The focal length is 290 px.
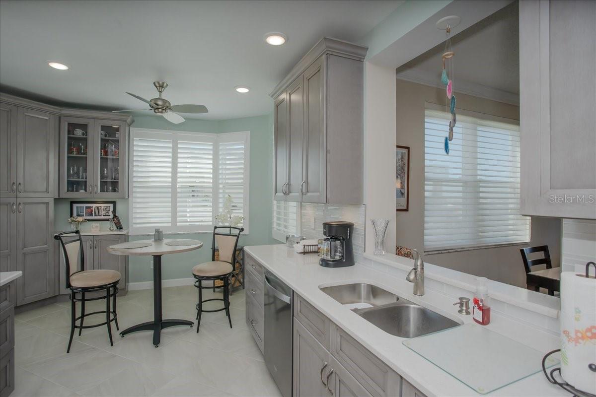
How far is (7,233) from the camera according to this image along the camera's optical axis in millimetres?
3254

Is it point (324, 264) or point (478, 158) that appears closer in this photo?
point (324, 264)

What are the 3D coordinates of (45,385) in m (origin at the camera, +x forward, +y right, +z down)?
(2.16, -1.87, 1.39)

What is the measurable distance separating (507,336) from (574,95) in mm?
903

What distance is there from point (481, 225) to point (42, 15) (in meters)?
4.37

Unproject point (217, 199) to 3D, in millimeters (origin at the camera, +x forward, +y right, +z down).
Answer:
(4637, -1278, 12)

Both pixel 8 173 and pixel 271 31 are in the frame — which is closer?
pixel 271 31

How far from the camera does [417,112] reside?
296 centimetres

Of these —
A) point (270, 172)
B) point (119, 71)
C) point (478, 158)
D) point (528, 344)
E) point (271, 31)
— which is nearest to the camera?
point (528, 344)

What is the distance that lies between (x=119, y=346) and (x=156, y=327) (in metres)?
0.33

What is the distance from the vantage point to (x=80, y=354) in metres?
2.58

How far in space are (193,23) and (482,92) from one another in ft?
10.3

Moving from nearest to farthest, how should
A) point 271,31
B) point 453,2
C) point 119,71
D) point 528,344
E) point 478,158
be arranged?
point 528,344
point 453,2
point 271,31
point 119,71
point 478,158

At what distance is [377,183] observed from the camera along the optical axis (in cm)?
219

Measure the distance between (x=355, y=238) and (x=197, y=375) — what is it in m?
1.65

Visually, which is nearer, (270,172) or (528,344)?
(528,344)

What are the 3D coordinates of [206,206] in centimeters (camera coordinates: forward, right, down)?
(461, -145, 13)

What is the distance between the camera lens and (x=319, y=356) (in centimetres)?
143

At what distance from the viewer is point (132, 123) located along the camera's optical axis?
4.27 m

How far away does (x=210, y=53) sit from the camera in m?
2.46

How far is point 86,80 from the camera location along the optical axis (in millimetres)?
3053

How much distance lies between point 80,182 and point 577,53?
4847 millimetres

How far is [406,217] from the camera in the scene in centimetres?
289
